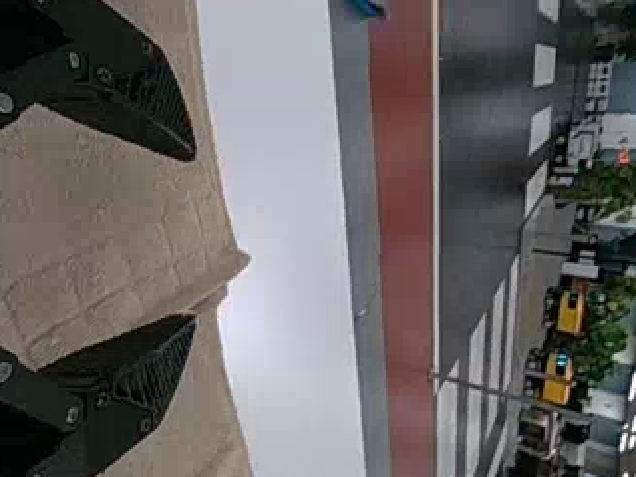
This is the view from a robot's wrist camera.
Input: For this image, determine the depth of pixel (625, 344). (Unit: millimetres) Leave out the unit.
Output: 9397
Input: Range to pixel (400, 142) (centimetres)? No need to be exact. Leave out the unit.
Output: 252
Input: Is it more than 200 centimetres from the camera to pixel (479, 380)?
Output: Yes
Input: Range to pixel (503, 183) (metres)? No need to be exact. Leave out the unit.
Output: 4.84
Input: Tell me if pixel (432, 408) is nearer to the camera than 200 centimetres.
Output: No
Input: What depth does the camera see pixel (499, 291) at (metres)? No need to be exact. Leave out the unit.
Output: 5.24
